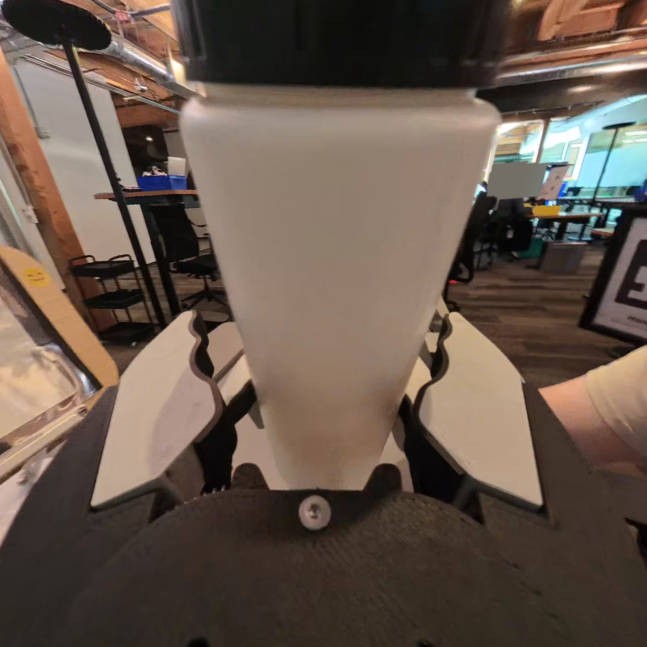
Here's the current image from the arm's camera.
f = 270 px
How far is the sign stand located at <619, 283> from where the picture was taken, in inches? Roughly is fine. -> 26 inches
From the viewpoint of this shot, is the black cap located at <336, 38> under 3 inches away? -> yes
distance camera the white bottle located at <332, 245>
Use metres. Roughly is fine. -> 0.05 metres
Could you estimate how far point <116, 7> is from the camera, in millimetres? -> 2830 millimetres
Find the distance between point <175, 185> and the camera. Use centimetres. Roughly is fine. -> 210 centimetres
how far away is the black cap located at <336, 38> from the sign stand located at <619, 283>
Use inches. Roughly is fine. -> 37 inches
